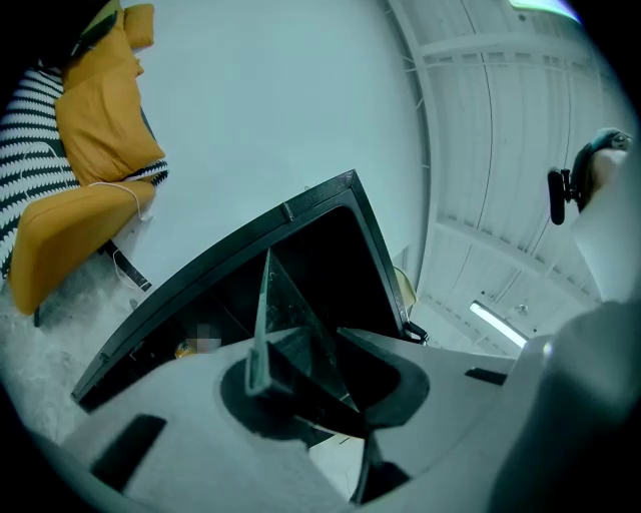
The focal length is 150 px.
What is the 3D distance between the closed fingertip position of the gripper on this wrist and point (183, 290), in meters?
0.160

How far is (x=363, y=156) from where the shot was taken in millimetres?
927

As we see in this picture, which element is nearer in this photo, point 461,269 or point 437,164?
point 437,164

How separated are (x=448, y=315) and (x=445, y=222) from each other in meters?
2.083

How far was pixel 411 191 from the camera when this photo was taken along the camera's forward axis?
1.392 m

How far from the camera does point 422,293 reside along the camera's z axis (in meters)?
2.846

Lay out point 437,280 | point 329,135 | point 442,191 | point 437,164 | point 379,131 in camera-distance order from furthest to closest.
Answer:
point 437,280 → point 442,191 → point 437,164 → point 379,131 → point 329,135

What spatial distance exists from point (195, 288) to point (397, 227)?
5.650ft

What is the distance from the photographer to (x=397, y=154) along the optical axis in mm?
1080

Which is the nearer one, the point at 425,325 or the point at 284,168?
the point at 284,168

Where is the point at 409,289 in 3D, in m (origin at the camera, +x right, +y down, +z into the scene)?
(0.182, 0.070, 0.282)

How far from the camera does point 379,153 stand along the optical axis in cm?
98.5

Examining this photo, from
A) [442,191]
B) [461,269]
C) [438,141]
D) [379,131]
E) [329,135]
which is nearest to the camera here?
[329,135]

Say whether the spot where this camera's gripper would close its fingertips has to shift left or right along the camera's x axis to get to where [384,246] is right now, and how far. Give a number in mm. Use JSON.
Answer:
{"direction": "right", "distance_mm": 88}

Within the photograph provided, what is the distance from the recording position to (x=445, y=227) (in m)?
1.573

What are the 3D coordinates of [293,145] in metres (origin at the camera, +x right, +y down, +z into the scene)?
(-0.142, -0.582, 0.690)

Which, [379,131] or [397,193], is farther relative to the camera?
[397,193]

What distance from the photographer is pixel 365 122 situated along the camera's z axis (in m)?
0.815

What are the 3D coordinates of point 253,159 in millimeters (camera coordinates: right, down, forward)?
(-327, -469, 630)

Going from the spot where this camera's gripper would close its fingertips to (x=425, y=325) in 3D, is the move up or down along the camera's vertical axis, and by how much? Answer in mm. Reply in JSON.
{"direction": "down", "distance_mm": 1763}

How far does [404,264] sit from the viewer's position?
2.439 meters

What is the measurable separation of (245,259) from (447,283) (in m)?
3.086

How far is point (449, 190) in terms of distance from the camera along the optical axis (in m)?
1.402

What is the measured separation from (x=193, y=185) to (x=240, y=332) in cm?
67.5

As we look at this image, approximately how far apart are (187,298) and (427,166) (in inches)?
81.97

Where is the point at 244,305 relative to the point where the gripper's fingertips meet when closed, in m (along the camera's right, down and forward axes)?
(-0.245, 0.102, 0.320)

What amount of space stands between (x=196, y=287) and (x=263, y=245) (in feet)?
0.287
